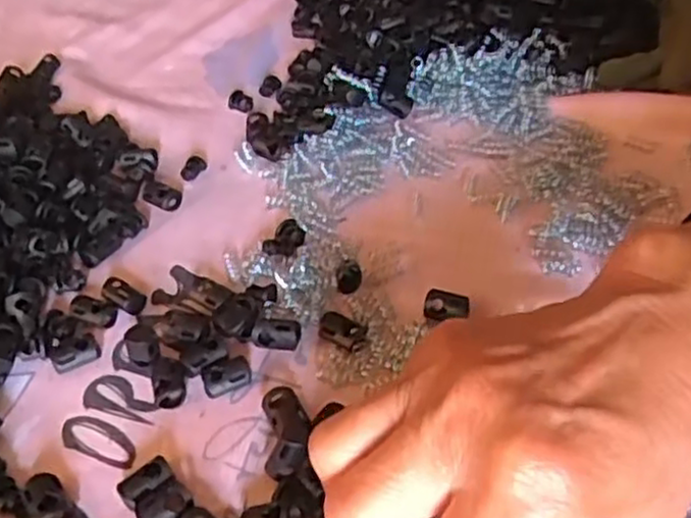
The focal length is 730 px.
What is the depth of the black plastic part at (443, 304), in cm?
32.5
